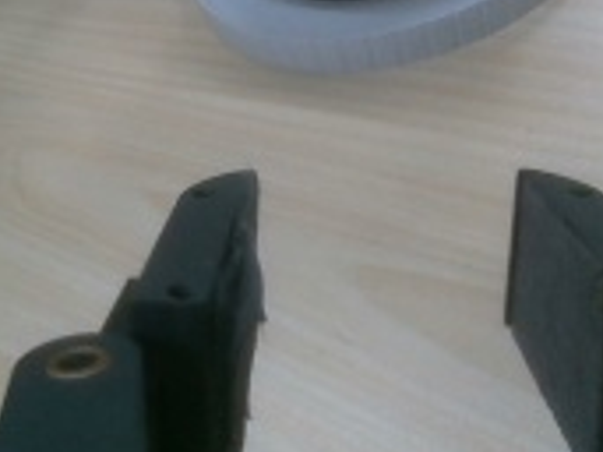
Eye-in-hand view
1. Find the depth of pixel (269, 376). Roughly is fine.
It's roughly 0.21 meters from the lens.
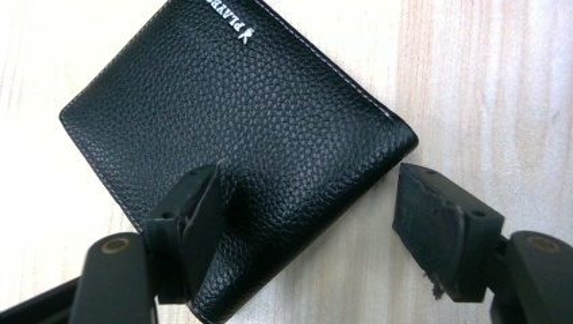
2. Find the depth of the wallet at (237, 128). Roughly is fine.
It's roughly 0.11 meters from the lens.
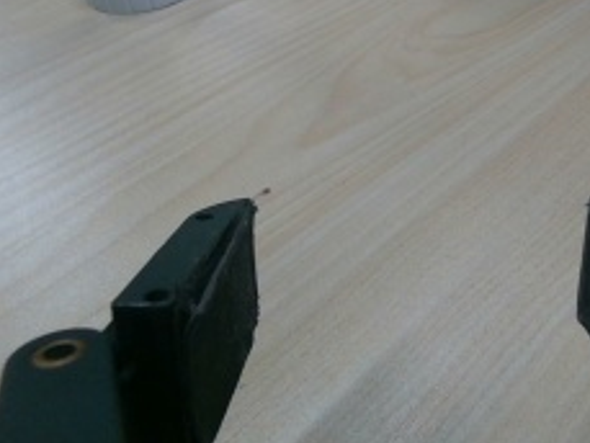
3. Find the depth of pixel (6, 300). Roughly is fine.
It's roughly 0.17 meters from the lens.
